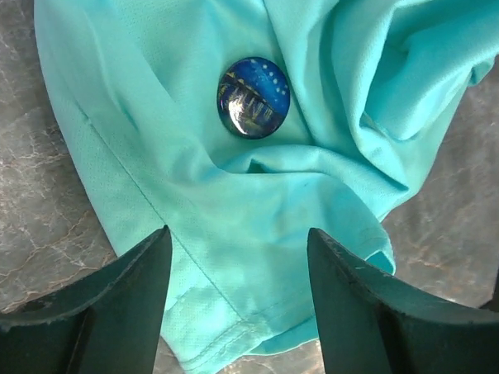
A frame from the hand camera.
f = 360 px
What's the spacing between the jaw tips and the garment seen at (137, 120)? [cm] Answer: 6.5 cm
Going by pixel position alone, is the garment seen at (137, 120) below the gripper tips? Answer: no
